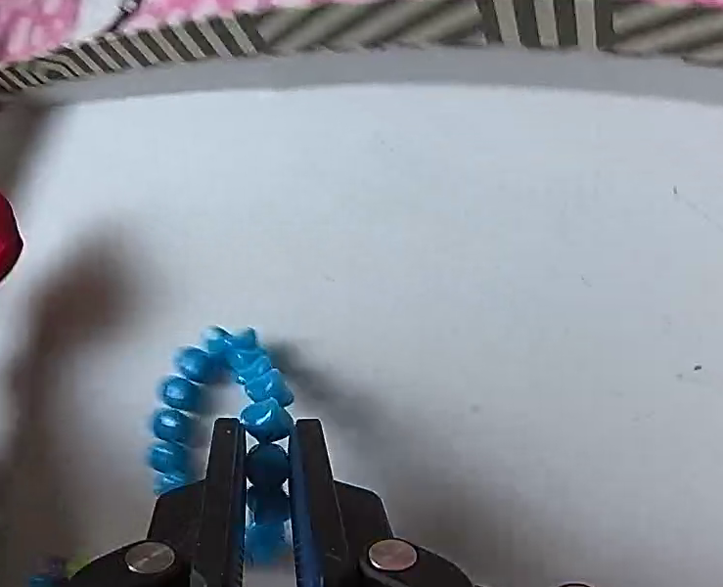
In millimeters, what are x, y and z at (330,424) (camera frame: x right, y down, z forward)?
(-7, 32, 148)

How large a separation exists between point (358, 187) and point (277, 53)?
0.050m

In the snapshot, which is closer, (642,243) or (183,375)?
(642,243)

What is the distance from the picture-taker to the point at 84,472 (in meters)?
0.166

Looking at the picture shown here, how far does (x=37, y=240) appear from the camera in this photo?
0.209 m

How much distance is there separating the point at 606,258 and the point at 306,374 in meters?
0.081

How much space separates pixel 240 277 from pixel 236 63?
7.1 cm

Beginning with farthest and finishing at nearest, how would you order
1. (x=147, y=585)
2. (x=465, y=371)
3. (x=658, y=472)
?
(x=465, y=371)
(x=658, y=472)
(x=147, y=585)

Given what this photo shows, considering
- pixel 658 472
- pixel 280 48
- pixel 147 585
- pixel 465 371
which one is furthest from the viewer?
pixel 280 48

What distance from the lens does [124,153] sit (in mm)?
207

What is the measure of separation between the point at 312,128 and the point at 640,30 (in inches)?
3.98

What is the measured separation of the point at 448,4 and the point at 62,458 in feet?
0.576

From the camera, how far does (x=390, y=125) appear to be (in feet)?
0.561

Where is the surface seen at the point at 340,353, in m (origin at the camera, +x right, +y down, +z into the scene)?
(-0.005, 0.015, 0.154)

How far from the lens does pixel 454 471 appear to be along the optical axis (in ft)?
0.442

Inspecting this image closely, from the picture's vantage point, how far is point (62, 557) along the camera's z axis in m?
0.158

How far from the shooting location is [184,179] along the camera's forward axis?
0.191 meters

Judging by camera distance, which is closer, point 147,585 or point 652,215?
point 147,585

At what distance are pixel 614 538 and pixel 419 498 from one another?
0.154 ft

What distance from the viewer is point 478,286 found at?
0.147 metres

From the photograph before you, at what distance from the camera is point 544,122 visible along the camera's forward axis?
155 millimetres

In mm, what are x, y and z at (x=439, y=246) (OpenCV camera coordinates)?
(20, -12, 154)

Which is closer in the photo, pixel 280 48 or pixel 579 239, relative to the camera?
pixel 579 239
